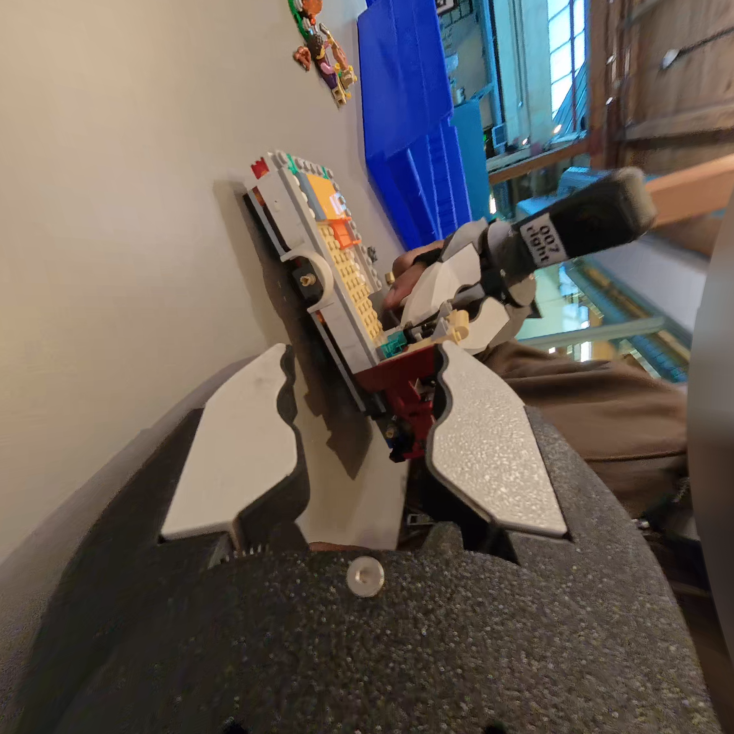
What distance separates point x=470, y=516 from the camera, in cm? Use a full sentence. The range from the camera to point x=470, y=516 is 6.5 centimeters.
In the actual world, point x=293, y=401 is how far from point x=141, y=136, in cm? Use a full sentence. The distance of point x=293, y=401 from point x=141, y=136 is about 10.7 centimeters.
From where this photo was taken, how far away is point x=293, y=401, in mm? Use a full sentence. Point x=293, y=401 sits 104 millimeters from the camera.
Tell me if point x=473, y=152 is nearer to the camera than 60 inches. Yes.
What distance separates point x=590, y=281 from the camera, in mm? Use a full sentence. Measured from the camera, point x=590, y=281 is 4401 millimeters away.
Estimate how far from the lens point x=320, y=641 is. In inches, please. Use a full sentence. In this image, the depth of point x=320, y=641 is roughly 1.7 inches.
